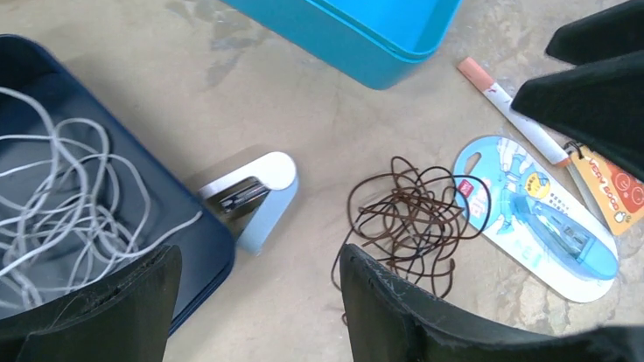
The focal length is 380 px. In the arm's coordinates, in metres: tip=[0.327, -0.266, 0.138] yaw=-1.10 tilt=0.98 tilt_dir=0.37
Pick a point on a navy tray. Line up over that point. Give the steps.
Navy tray: at (9, 63)
Spot straight below the gripper: (242, 248)
Error right in the image ≈ -0.142 m
Error up in the image ≈ 0.108 m
Image right, in the arm's axes = (cos(yaw), sin(yaw)) = (cos(-1.10), sin(-1.10)) = (0.454, -0.891)
Image up, in the arm's axes = (-sin(yaw), cos(yaw)) = (0.891, 0.454)
Move = error right × image right + error up × image up = -0.142 × (0.454, -0.891) + 0.108 × (0.891, 0.454) = (0.032, 0.176) m
Goal = tip + move = (0.327, -0.266) + (0.032, 0.176) = (0.359, -0.090) m
Distance to move = √(0.032² + 0.176²) = 0.179 m
Lined up already (within 0.02 m)? 0.179 ≥ 0.02, so no
